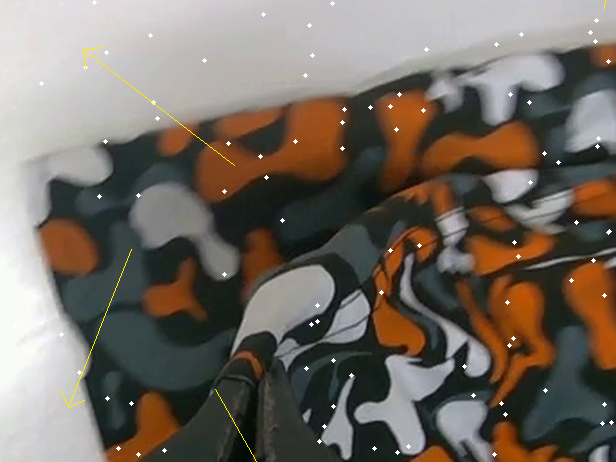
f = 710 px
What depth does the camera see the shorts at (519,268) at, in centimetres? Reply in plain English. Approximately 32.7 centimeters.
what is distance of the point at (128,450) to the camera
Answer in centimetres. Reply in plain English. Roughly 28.8 centimeters.
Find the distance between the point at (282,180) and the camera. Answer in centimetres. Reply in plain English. Depth: 30.8 centimeters.
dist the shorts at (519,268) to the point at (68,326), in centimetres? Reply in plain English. I get 20.3 centimeters.
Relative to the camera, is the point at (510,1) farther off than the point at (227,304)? yes
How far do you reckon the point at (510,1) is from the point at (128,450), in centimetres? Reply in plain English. Around 27.1 centimeters.
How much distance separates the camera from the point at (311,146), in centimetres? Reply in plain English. Close to 31.1 centimeters.
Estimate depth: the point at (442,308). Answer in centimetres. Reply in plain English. Roughly 31.3 centimeters from the viewpoint.
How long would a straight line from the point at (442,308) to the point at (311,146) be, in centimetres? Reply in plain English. approx 9.2 centimeters
